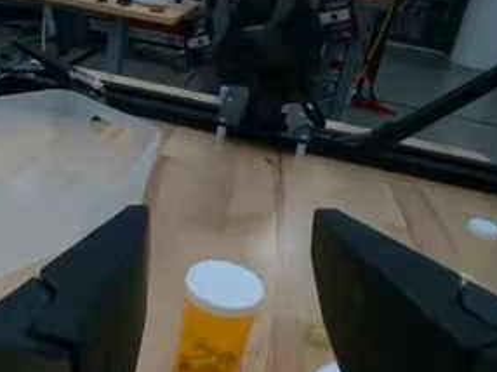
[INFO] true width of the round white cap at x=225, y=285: 0.044 m
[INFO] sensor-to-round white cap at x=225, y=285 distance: 0.323 m
